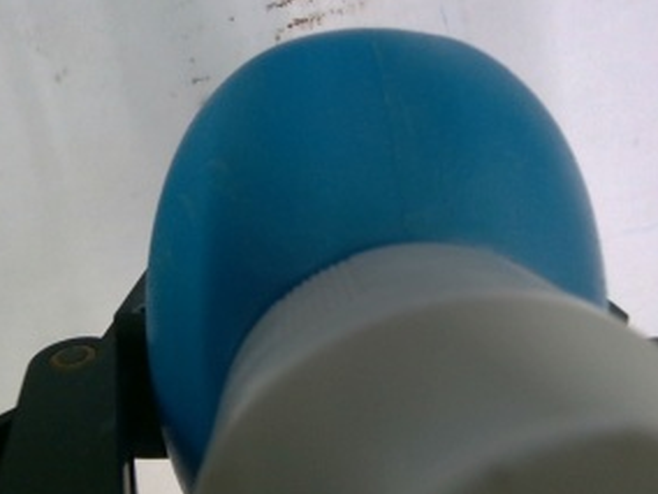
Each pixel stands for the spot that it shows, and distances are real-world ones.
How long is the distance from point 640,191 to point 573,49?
7.9cm

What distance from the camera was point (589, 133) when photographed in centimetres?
24.9

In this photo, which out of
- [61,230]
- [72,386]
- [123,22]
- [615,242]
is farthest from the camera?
[615,242]

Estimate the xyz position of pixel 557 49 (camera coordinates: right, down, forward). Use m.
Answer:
(0.106, -0.092, 0.239)

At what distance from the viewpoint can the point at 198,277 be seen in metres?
0.09

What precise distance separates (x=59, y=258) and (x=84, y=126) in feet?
0.22

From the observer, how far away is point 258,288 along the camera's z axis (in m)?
0.08

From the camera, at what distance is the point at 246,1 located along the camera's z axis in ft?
0.73

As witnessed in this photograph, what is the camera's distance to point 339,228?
0.275ft

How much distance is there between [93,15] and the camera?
0.22 metres

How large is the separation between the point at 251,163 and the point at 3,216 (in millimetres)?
212

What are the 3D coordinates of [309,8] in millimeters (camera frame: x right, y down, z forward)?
(-9, -109, 226)

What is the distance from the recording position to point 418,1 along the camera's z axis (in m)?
0.23

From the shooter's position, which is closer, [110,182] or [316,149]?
[316,149]

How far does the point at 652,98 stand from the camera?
247 mm

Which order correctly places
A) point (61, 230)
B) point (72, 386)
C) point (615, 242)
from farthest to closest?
point (615, 242) > point (61, 230) > point (72, 386)

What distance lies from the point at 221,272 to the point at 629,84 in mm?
241

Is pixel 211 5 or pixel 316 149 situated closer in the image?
pixel 316 149

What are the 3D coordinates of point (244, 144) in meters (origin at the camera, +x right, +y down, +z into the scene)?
(-0.015, -0.018, 0.086)

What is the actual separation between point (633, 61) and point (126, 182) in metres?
0.25

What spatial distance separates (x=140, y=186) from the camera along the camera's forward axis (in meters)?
0.24

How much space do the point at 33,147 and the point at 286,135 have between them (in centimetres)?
20.0

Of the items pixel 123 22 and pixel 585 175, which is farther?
pixel 585 175
